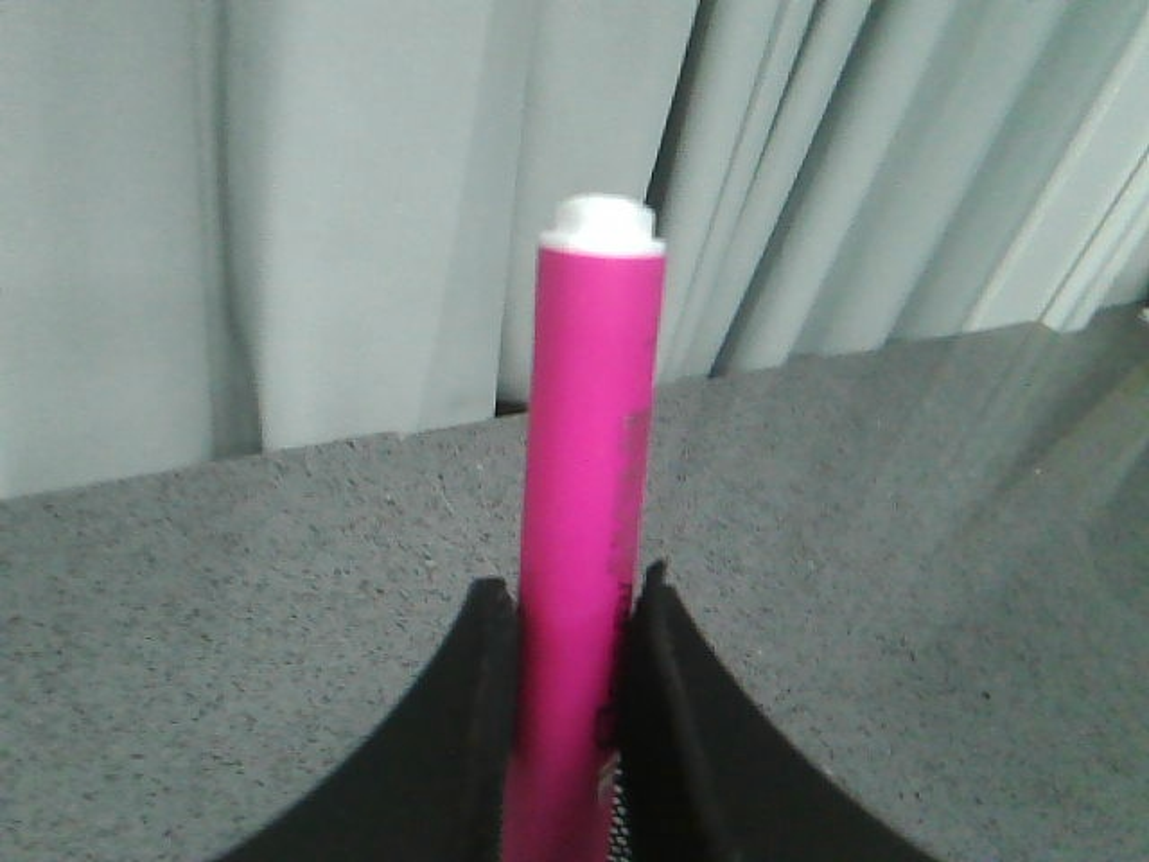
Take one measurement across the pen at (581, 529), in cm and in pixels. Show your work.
Physical span: about 1.3 cm
Edges: (522, 526), (639, 533)
Span in the image = sqrt((639 - 522)^2 + (533 - 526)^2) = 117 px
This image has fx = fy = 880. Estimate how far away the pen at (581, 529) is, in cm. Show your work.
Distance = focal length * physical span / span in the image = 880 * 1.3 / 117 = 9.8 cm
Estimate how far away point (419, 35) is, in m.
0.33
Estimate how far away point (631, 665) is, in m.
0.10
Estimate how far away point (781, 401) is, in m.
0.59
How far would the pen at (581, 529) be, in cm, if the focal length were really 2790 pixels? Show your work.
Distance = focal length * physical span / span in the image = 2790 * 1.3 / 117 = 31.0 cm
